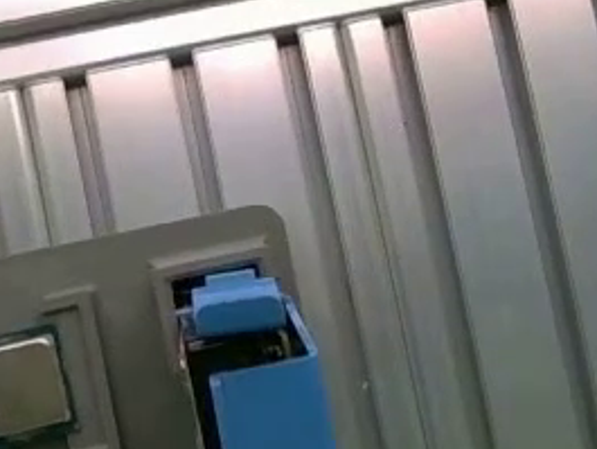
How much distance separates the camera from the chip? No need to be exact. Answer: about 29 cm
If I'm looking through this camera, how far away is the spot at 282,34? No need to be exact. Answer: about 33 cm
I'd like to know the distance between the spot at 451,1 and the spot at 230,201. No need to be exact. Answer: about 11 cm
